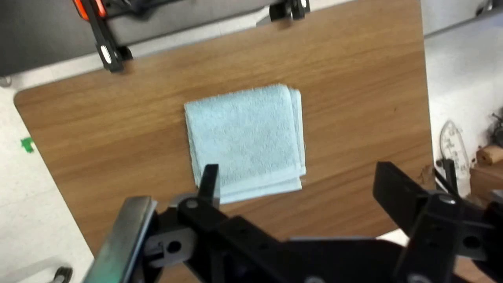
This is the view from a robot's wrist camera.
Give me the width of the towel, please. No need to be exact.

approx. 187 mm

what's the real distance the table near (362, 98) to the towel near (248, 138)
No need to be exact.

approx. 206 mm

